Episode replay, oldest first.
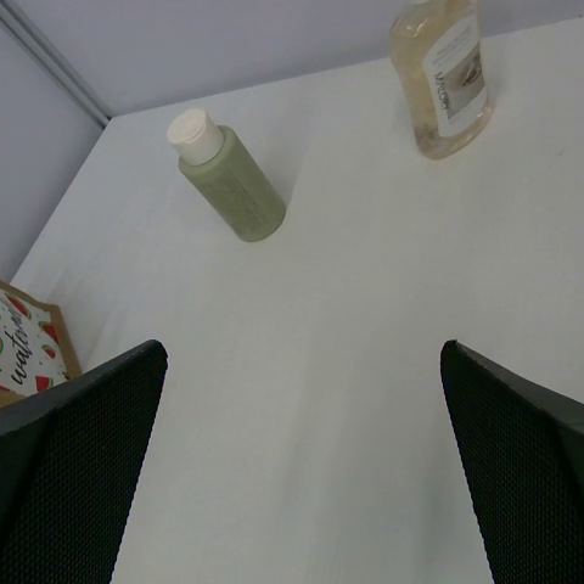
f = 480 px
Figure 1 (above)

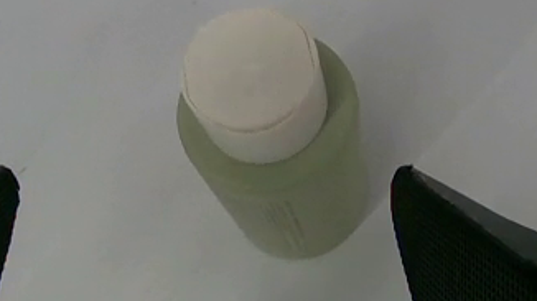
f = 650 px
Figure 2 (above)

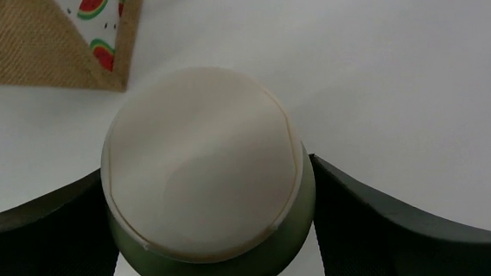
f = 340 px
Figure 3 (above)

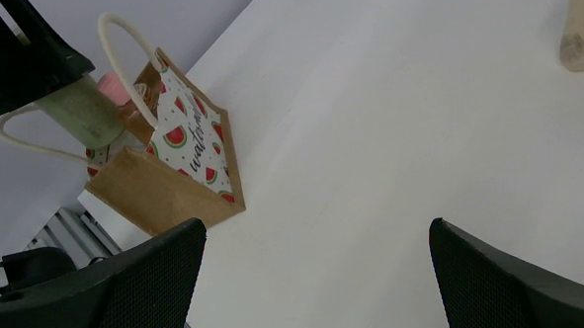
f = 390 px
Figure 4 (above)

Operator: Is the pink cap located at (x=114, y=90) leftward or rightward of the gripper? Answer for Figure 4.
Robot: Left.
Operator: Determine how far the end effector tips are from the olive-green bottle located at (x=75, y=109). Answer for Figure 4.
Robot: About 0.402 metres.
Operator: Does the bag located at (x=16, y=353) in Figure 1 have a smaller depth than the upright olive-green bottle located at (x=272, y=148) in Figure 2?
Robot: No.
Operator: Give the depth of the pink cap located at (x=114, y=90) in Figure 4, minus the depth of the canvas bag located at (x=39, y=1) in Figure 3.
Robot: 0.289 metres.
